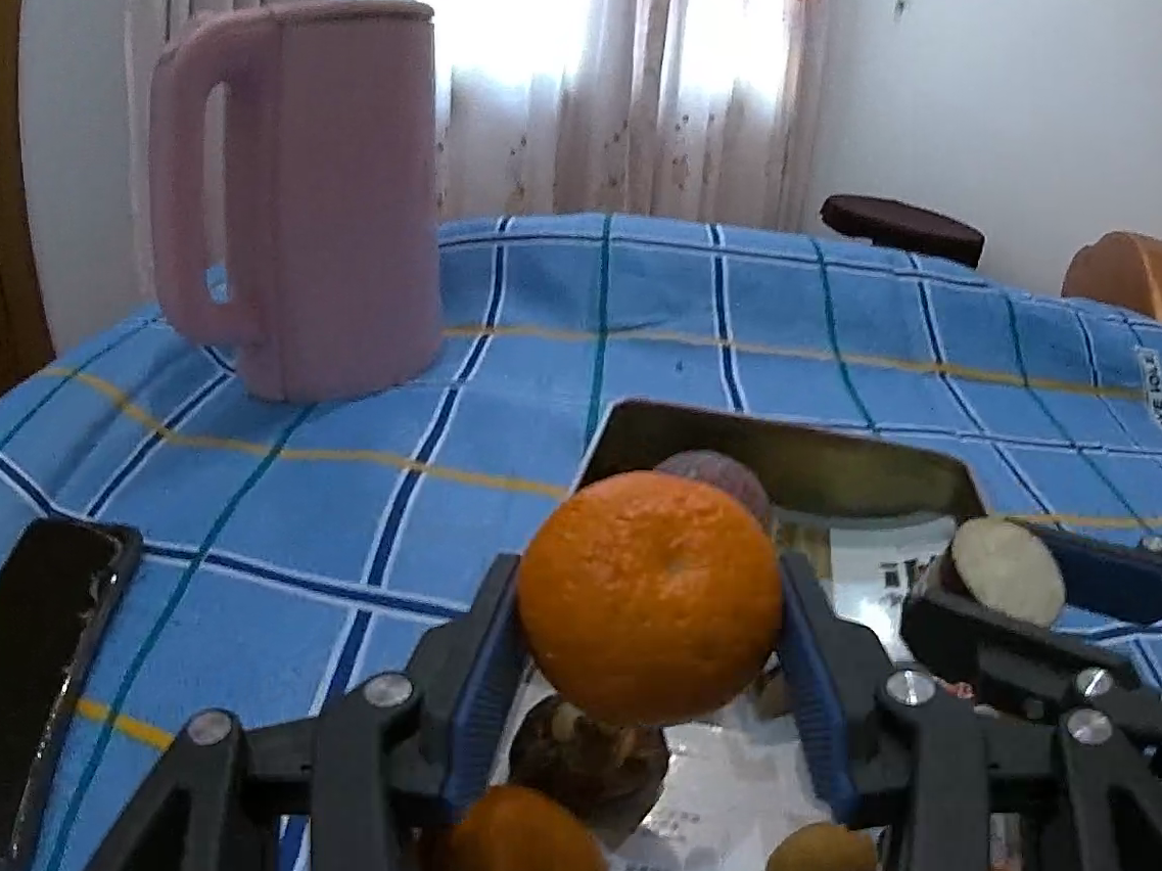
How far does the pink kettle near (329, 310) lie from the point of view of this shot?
Approximately 29 cm.
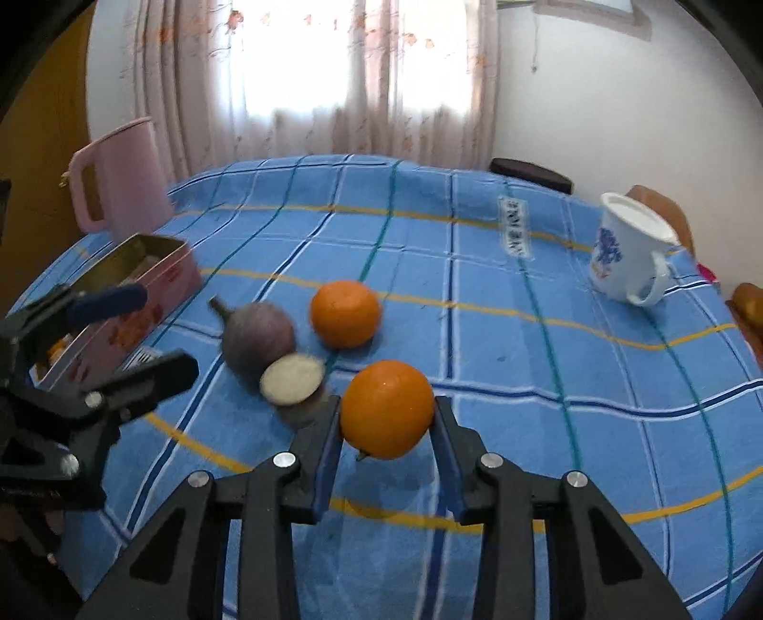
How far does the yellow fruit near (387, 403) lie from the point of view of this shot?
Approximately 10 cm.
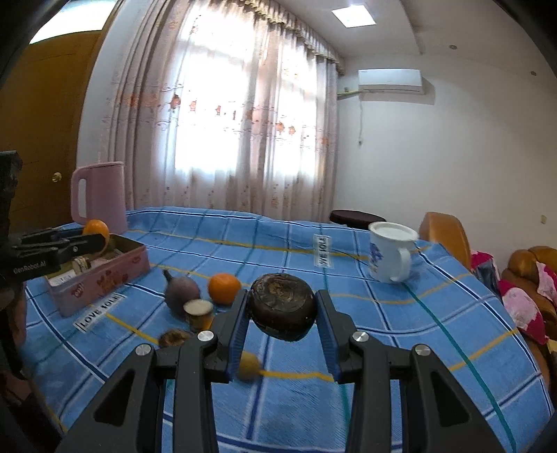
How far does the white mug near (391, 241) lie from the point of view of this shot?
Approximately 34 cm.
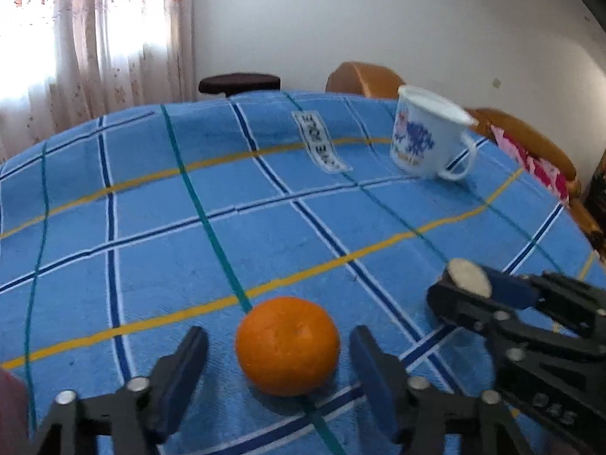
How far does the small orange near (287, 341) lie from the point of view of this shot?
Approximately 10 cm.
